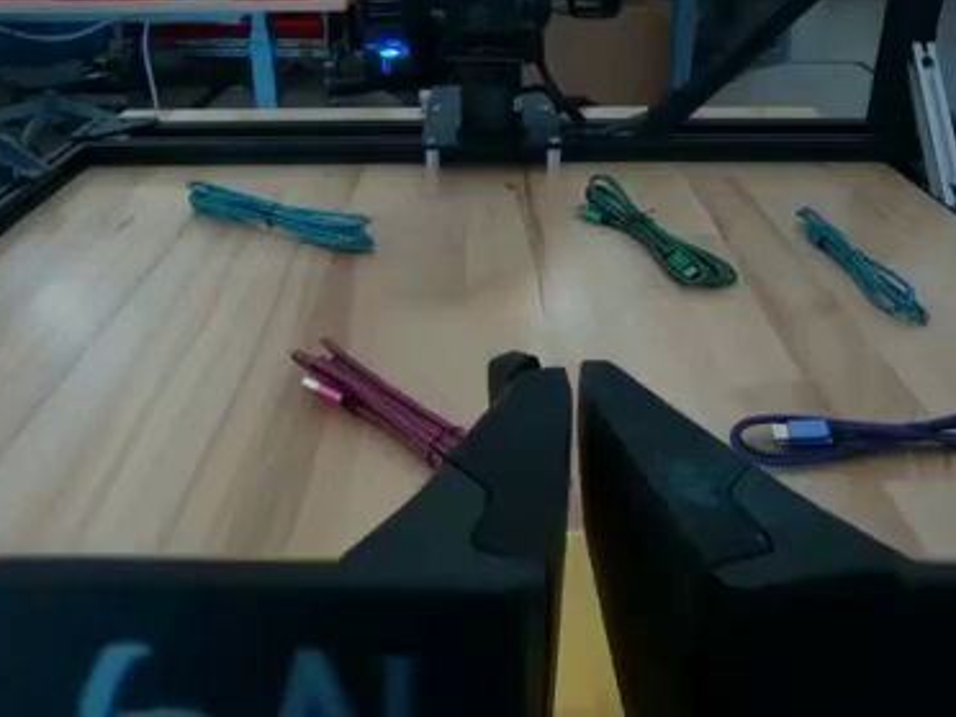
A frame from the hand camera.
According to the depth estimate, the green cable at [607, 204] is six hundred forty-five millimetres from the camera.
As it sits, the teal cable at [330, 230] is sixteen millimetres tall.
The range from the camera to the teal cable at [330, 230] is five hundred ninety-one millimetres.
